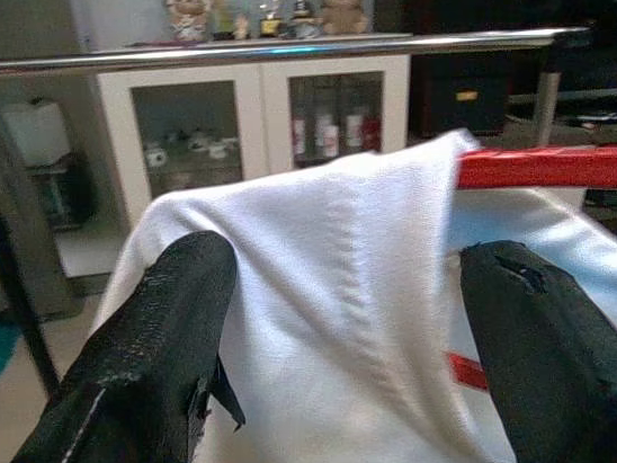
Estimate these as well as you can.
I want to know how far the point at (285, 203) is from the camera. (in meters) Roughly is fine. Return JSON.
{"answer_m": 0.11}

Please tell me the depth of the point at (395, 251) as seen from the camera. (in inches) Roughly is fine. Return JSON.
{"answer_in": 4}

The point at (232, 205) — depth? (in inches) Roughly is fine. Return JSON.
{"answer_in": 4}

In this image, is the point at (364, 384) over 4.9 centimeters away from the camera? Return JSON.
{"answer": true}

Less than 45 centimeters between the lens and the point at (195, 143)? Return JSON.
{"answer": false}

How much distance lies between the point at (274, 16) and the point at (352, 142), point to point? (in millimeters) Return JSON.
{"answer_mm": 395}

